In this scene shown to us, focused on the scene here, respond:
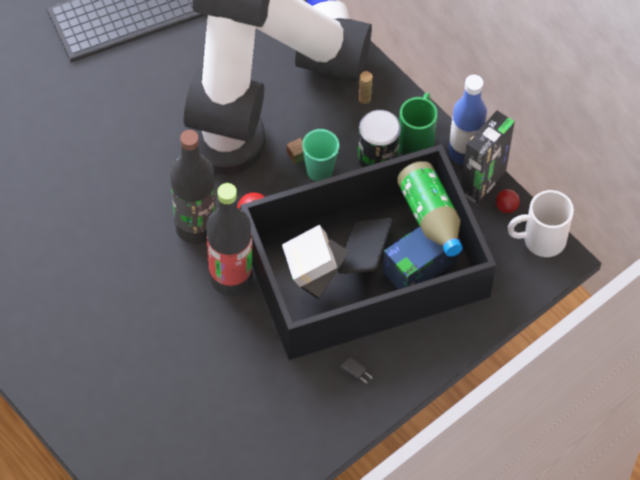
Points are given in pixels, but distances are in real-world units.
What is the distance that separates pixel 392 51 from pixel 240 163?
36.89 inches

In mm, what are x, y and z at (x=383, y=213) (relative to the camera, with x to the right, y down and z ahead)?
(115, -48, 3905)

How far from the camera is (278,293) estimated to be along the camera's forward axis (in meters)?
3.689

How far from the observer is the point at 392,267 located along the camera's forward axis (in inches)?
149.24

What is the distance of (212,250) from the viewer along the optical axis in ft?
12.148

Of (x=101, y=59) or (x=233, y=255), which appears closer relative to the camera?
(x=233, y=255)

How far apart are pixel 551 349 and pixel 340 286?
2.034 feet

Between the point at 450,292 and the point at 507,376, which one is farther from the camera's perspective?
the point at 450,292

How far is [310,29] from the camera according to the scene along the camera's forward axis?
3.847 metres

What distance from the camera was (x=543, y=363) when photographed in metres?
3.330

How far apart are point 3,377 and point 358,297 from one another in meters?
0.639

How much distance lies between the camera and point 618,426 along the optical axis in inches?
156.65

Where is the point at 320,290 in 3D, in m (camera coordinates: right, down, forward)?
(0.001, 0.088, 3.733)

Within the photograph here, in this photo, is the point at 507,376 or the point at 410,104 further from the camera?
the point at 410,104

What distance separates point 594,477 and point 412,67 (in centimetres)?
107.0

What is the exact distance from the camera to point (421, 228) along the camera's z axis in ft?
12.347

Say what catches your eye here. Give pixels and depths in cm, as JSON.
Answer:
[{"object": "bottle", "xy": [192, 190], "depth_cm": 370.9}, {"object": "cup", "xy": [320, 153], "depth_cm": 393.9}]

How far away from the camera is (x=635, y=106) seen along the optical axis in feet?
13.248
